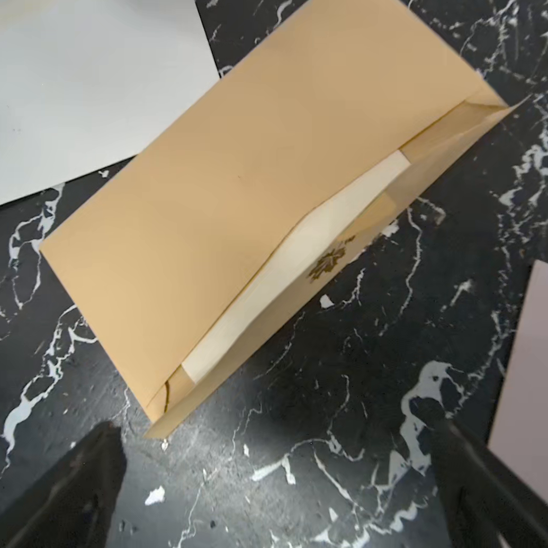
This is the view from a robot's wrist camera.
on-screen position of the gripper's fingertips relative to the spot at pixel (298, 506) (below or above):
above
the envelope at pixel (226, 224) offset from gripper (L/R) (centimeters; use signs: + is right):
-3
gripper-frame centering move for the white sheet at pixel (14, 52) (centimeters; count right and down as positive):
(-15, -8)
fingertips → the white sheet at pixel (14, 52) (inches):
9
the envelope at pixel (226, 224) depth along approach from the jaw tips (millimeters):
96
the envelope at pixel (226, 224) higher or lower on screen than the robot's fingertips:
higher
